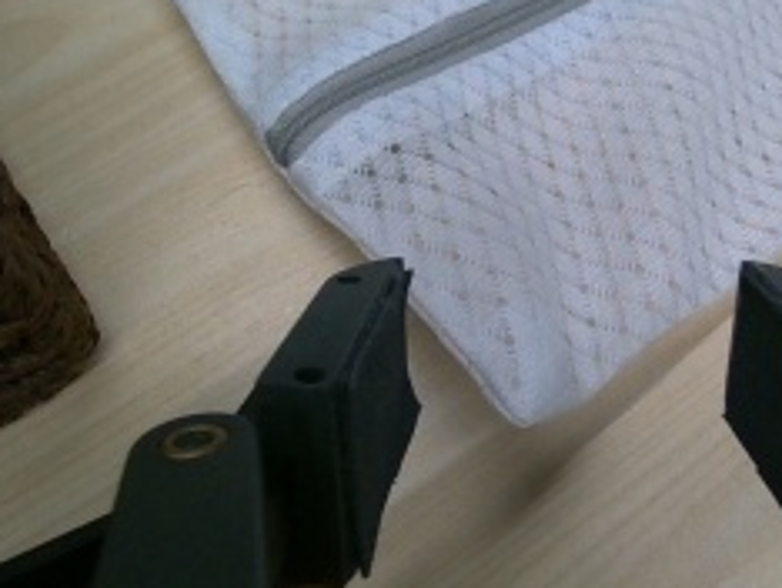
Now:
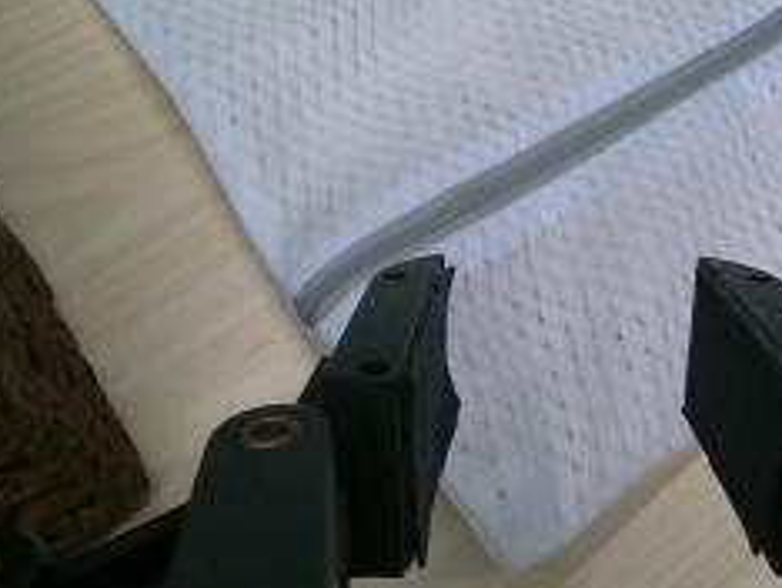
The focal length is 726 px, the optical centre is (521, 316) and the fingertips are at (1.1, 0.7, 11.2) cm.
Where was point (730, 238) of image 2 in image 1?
[764, 84]
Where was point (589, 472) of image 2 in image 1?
[608, 327]
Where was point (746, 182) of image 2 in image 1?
out of view
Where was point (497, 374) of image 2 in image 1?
[503, 215]
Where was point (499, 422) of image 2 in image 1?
[505, 266]
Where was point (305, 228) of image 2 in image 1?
[279, 58]
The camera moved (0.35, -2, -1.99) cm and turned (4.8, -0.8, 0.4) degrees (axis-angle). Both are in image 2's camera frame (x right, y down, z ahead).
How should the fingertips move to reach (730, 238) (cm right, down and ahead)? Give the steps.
Same point in image 1: (764, 84)
Lens distortion: small
Without the rotation = (764, 84) rotated by (-4.8, 0.8, -0.4) degrees = (768, 147)
Disparity in y = 147 − 238 = -91 px
Pixels from centre = 147 − 316 = -169 px
Depth = (focal length × move down − pixels from centre × move ahead) ÷ disparity = (726 × (-2) − (-169) × (-1.99)) ÷ (-91) = (-1452 − 336.31) ÷ (-91) = -1788.31 ÷ (-91) = 19.7 cm
Right of the camera = (x − centre x) × depth ÷ focal length = (730 − 521) × 19.7 ÷ 726 = 5.7 cm
Down from the camera = (y − centre y) × depth ÷ focal length = (238 − 316) × 19.7 ÷ 726 = -2.1 cm
From the fingertips = (right, down, depth) − fingertips = (5.7, -2.1, 19.7) − (1.1, 0.7, 11.2) = (4.6, -2.8, 8.5) cm
Between the fingers? no
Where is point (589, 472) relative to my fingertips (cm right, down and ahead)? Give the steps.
Same point in image 1: (608, 327)
Lens distortion: small
Without the rotation = (608, 327) rotated by (-4.8, 0.8, -0.4) degrees = (619, 387)
Disparity in y = 387 − 472 = -85 px
Pixels from centre = 387 − 316 = 71 px
Depth = (focal length × move down − pixels from centre × move ahead) ÷ disparity = (726 × (-2) − 71 × (-1.99)) ÷ (-85) = (-1452 − (-141.29)) ÷ (-85) = -1310.71 ÷ (-85) = 15.4 cm
Right of the camera = (x − centre x) × depth ÷ focal length = (589 − 521) × 15.4 ÷ 726 = 1.4 cm
Down from the camera = (y − centre y) × depth ÷ focal length = (472 − 316) × 15.4 ÷ 726 = 3.3 cm
From the fingertips = (right, down, depth) − fingertips = (1.4, 3.3, 15.4) − (1.1, 0.7, 11.2) = (0.3, 2.6, 4.2) cm
Between the fingers? no
